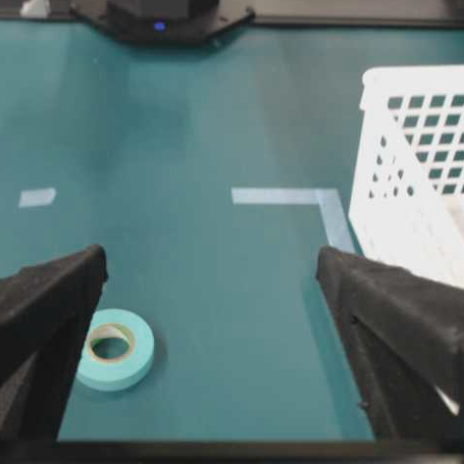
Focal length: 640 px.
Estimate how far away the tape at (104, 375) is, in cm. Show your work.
Real size ~ 5.3 cm
Edge pixels: (106, 391), (131, 312)
Size in the image = sqrt((131 - 106)**2 + (391 - 312)**2) = 83 px
Depth = focal length * real size / size in the image = 640 * 5.3 / 83 = 40.9 cm
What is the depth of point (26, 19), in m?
0.707
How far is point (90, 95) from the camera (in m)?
0.607
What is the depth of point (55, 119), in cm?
57.7
